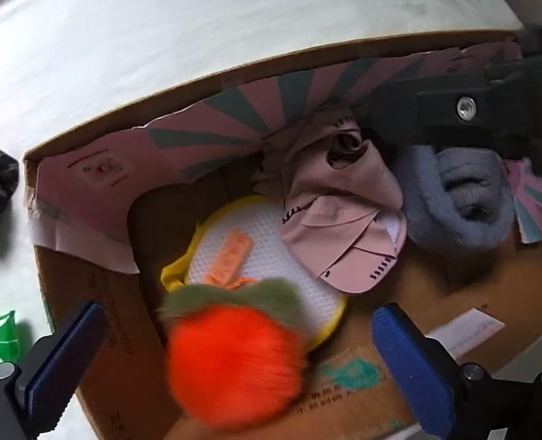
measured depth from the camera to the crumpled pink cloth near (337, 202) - 16.4 centimeters
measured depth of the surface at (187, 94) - 12.1 centimeters
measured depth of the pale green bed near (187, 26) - 22.5 centimeters
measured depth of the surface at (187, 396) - 12.2 centimeters
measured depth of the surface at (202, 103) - 12.6 centimeters
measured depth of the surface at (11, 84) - 21.3 centimeters
